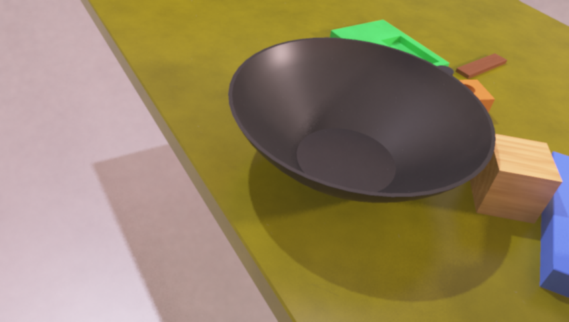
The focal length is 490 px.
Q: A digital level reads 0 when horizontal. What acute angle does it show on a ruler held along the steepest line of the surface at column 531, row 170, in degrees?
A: around 0°
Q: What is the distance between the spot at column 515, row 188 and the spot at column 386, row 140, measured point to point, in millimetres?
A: around 143mm
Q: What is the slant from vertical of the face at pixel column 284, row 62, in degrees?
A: around 38°
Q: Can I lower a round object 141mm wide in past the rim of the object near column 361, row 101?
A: yes
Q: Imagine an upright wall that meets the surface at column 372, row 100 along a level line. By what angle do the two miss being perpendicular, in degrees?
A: around 43°
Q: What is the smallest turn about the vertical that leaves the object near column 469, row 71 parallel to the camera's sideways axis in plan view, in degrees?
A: around 37°
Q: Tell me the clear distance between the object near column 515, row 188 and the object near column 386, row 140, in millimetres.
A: around 16mm
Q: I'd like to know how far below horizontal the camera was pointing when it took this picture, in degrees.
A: around 41°
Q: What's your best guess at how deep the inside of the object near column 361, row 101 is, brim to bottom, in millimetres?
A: around 74mm
